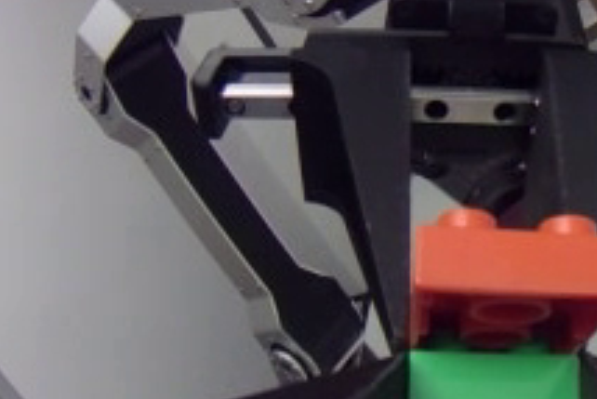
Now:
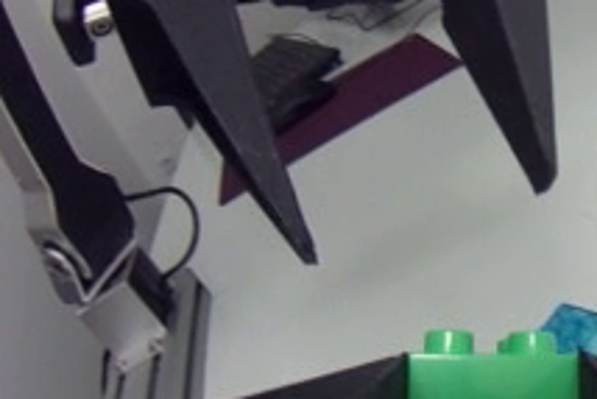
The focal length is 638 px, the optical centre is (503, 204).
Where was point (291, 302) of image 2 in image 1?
hidden
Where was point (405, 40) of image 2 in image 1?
out of view
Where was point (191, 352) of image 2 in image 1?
out of view
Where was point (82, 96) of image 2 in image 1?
[265, 175]
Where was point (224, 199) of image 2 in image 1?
hidden
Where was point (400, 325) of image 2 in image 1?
out of view
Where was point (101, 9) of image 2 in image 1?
moved
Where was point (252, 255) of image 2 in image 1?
hidden
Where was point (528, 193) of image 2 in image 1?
out of view
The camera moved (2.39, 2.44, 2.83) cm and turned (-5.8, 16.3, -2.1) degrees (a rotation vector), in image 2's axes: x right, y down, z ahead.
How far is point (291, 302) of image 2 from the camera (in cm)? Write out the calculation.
Match in image 1: hidden, so can't triangulate
Estimated depth ≈ 49.2 cm
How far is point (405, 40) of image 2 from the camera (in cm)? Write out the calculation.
Match in image 1: out of view, so can't triangulate
Estimated depth ≈ 97.7 cm
